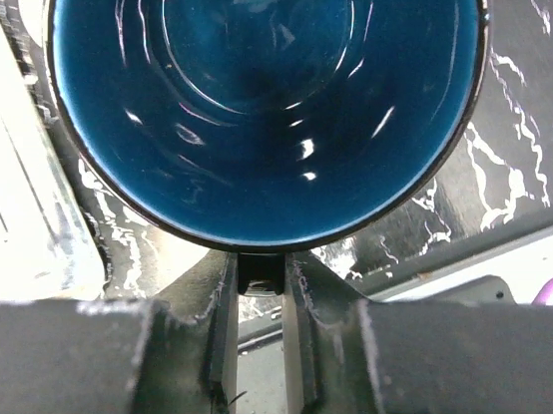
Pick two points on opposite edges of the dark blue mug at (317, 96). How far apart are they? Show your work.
Actual size ≈ 9.2 cm
Opposite edges: (54, 96), (475, 96)
Apparent size = 475 - 54 = 421 px
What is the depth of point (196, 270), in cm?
9.9
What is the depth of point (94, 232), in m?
0.370
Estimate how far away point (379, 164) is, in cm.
10.7
